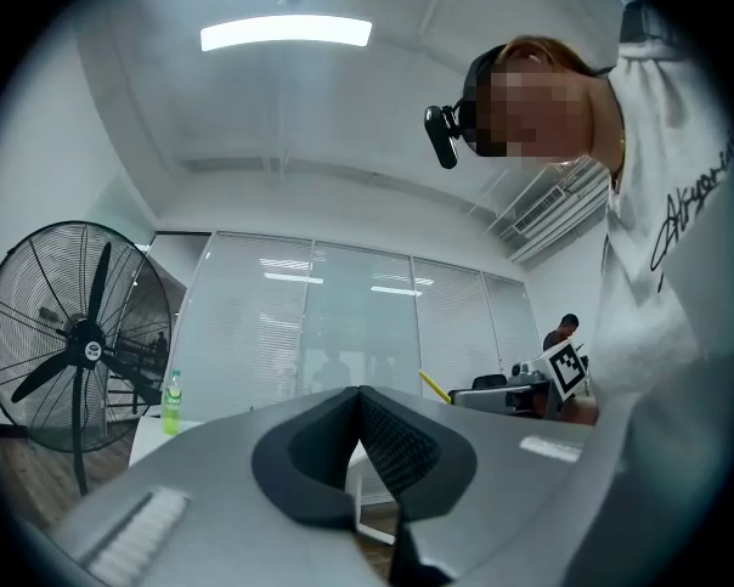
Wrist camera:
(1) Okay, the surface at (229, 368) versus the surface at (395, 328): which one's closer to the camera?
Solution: the surface at (229, 368)
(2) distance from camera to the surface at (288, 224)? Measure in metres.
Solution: 1.85 m
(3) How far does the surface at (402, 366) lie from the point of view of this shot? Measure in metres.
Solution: 1.56 m
